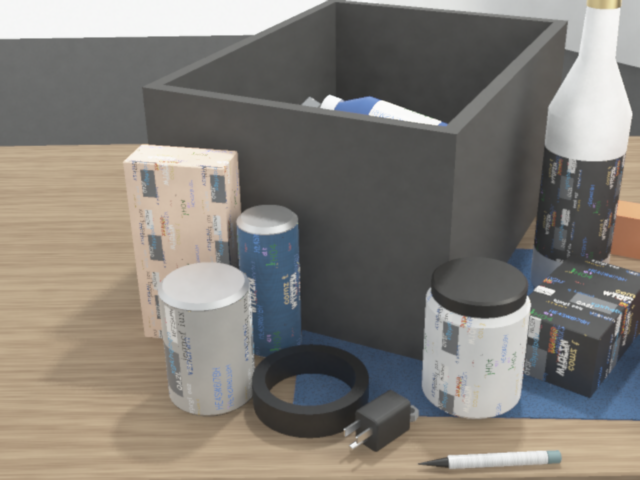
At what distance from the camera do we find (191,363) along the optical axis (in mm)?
709

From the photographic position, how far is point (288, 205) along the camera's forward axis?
2.604 ft

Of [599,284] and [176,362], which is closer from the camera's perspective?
[176,362]

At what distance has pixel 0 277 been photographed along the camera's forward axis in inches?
37.43

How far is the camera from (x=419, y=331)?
788 millimetres

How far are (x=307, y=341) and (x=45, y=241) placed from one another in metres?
0.373

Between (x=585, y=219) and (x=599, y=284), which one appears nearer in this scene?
(x=599, y=284)

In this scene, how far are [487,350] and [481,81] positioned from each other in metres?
0.477

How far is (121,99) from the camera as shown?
4.212m

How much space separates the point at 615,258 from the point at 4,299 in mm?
651

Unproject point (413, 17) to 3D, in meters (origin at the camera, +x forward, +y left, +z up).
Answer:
(1.076, -0.113, 0.270)

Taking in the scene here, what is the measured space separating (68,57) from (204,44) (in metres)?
0.758

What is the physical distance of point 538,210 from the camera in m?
0.887

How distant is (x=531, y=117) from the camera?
3.053ft

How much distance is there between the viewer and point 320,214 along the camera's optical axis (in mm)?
782

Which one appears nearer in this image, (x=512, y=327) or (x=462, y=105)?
(x=512, y=327)

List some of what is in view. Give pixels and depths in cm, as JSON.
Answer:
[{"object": "charger", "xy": [381, 421], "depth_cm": 68.2}]

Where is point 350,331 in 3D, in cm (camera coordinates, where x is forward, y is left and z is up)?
(82.3, -2.8, -8.5)
